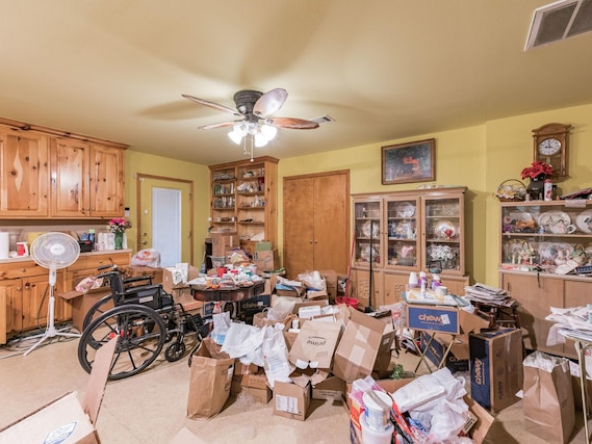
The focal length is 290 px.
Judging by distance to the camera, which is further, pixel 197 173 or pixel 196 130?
pixel 197 173

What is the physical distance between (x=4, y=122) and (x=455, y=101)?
4821mm

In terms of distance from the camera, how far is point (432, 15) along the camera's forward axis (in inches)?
63.0

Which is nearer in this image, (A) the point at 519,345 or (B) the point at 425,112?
(A) the point at 519,345

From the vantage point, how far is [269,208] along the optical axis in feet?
16.8

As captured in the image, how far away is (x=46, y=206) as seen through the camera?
365 centimetres

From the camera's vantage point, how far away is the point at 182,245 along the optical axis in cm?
541

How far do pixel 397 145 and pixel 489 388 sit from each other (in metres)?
3.00

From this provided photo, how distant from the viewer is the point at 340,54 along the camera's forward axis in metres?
1.96

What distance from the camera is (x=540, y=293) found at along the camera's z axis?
2686 millimetres

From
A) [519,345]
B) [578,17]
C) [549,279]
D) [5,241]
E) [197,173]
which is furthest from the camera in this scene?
[197,173]

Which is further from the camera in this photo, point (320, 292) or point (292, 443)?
point (320, 292)

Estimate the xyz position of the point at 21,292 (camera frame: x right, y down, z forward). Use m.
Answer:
(-3.09, 0.80, 3.31)

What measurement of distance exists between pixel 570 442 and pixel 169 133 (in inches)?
182

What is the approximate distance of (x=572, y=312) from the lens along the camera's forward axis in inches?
69.5

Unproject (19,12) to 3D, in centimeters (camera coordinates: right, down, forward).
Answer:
(-155, -117, 164)

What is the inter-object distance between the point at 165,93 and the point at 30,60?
0.88 meters

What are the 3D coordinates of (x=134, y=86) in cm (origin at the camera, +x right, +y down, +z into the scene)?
(-136, -115, 246)

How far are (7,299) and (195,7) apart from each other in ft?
12.0

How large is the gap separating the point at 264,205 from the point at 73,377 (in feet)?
11.0

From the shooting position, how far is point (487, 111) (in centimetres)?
295

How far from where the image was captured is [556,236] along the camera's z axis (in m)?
2.84

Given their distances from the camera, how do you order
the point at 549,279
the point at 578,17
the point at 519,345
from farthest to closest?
the point at 549,279 > the point at 519,345 > the point at 578,17
